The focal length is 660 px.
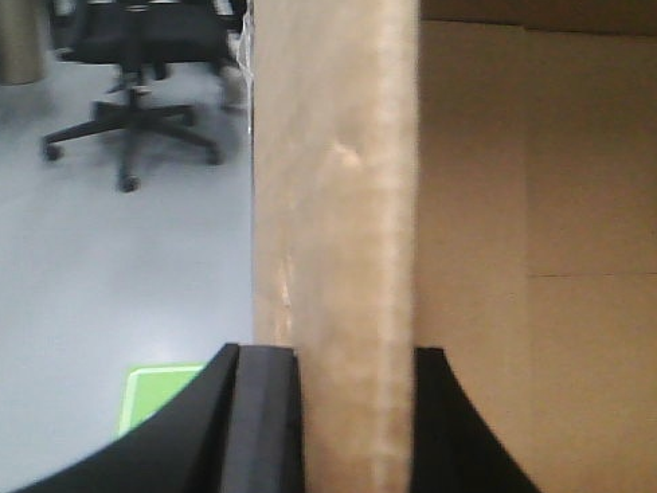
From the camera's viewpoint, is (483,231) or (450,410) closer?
(450,410)

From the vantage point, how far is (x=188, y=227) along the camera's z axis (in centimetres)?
220.1

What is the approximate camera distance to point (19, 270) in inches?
77.06

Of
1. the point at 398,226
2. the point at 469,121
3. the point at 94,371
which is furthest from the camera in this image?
the point at 94,371

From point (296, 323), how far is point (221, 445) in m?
0.031

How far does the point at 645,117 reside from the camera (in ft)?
1.141

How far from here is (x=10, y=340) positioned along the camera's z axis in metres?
1.695

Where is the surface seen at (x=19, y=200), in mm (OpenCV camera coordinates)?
(-1067, -158, 2298)

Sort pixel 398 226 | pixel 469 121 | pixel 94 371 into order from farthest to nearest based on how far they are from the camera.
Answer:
1. pixel 94 371
2. pixel 469 121
3. pixel 398 226

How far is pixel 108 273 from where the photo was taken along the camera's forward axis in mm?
1971

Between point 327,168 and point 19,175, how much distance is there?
105.08 inches

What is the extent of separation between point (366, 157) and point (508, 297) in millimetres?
268

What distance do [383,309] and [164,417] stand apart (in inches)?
1.34

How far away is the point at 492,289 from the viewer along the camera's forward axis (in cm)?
32.8

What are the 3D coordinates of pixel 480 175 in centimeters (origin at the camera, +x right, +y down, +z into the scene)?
(7.4, -3.5, 32.5)

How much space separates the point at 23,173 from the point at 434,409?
269.5cm

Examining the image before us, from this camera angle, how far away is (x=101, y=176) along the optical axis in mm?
2505

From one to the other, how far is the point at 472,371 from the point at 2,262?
1.960 meters

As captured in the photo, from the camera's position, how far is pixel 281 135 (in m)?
0.153

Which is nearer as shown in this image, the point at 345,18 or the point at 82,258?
the point at 345,18

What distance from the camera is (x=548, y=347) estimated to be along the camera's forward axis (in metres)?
0.343

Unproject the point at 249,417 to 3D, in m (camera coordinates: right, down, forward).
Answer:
(-0.011, 0.024, 0.094)

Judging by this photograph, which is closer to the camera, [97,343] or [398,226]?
[398,226]
